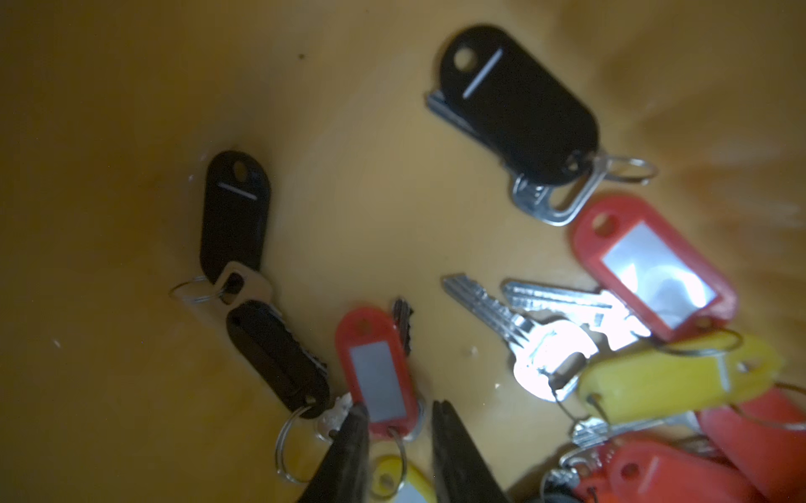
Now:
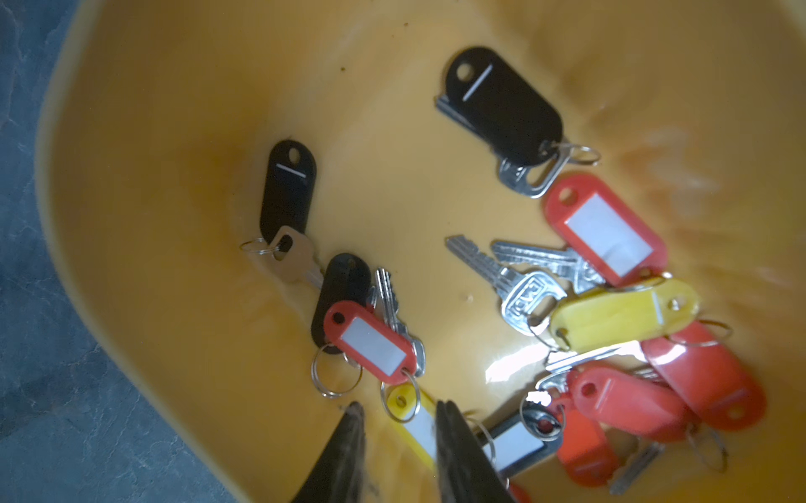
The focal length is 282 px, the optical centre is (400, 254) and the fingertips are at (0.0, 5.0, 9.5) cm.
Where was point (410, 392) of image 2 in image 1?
[396, 468]
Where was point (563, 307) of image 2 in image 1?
[596, 368]
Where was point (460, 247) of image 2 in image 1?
[461, 288]
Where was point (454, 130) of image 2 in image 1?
[452, 137]
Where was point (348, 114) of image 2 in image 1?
[309, 116]
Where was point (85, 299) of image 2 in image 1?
out of view
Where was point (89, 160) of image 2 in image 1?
out of view
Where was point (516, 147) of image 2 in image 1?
[534, 160]
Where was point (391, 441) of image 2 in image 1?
out of view
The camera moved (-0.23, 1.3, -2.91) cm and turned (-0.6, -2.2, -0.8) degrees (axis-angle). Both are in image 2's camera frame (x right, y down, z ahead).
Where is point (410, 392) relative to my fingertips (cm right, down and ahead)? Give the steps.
Same point in image 1: (396, 468)
Lens distortion: small
Without the rotation = (396, 468) rotated by (0.6, 2.2, 0.8) degrees = (404, 463)
Disparity in y = 463 - 392 = 71 px
Pixels from centre = 463 - 254 = 209 px
Depth = (focal length * move down - pixels from centre * move ahead) / disparity = (282 * 1.3 - 209 * (-2.91)) / 71 = (366.6 - (-608.19)) / 71 = 974.79 / 71 = 13.7 cm
Right of the camera: about 0.5 cm
Down from the camera: about 6.3 cm
Offset = (right, down, depth) - fingertips = (0.5, 6.3, 13.7) - (0.0, 5.0, 9.5) = (0.5, 1.3, 4.2) cm
Between the fingers? no
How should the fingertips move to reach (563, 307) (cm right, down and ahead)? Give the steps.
Same point in image 1: (596, 368)
Lens distortion: small
Without the rotation = (596, 368) rotated by (0.6, 2.2, 0.8) degrees = (610, 371)
Disparity in y = 371 - 307 = 64 px
Pixels from centre = 371 - 254 = 117 px
Depth = (focal length * move down - pixels from centre * move ahead) / disparity = (282 * 1.3 - 117 * (-2.91)) / 64 = (366.6 - (-340.47)) / 64 = 707.07 / 64 = 11.0 cm
Right of the camera = (x - centre x) * depth / focal length = (563 - 400) * 11.0 / 282 = 6.4 cm
Down from the camera = (y - centre y) * depth / focal length = (307 - 254) * 11.0 / 282 = 2.1 cm
Offset = (right, down, depth) - fingertips = (6.4, 2.1, 11.0) - (0.0, 5.0, 9.5) = (6.4, -2.9, 1.5) cm
Between the fingers? no
